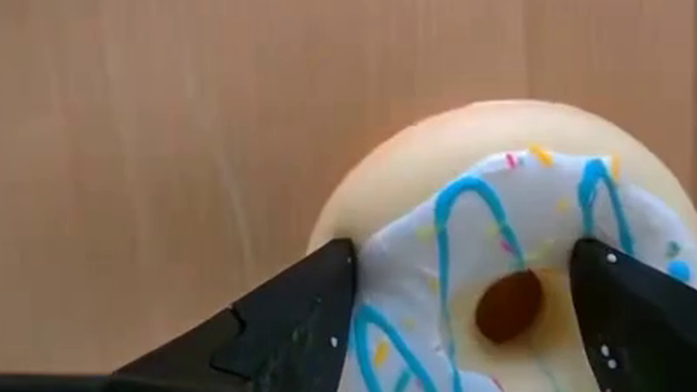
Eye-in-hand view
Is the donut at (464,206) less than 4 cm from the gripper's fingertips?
yes
